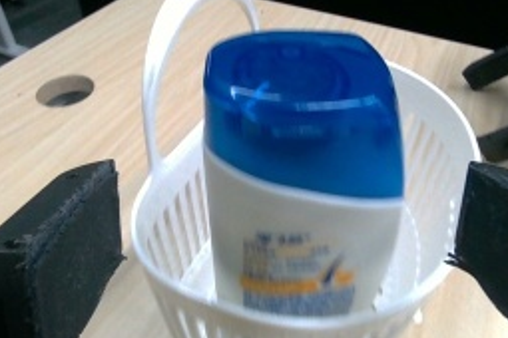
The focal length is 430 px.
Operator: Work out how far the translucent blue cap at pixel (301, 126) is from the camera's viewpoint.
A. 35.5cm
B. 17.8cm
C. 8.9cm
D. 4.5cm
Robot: C
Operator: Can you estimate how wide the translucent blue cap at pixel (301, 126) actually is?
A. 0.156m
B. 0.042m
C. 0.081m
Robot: B
